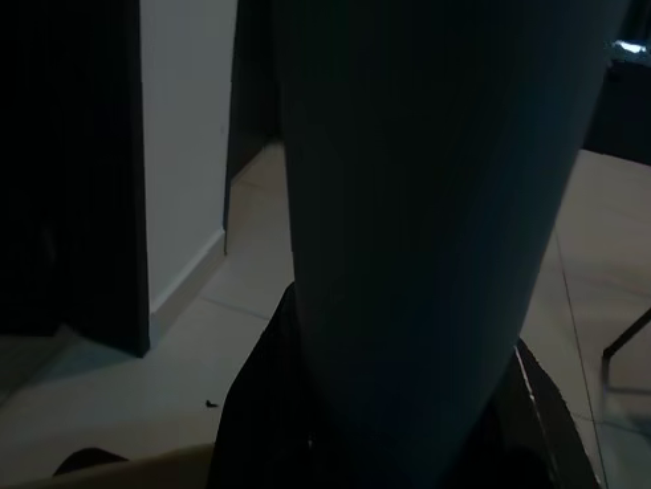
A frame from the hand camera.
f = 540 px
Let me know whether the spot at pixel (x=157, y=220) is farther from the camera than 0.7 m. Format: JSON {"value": true}
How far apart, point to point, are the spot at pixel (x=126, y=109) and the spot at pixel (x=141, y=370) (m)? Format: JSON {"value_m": 0.489}
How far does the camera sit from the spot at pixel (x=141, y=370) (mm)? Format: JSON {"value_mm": 1014}
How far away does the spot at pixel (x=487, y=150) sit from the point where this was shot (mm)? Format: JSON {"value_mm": 49}
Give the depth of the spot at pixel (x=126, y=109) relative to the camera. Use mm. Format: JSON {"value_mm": 779}
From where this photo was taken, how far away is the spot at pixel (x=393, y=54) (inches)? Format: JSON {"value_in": 1.8}
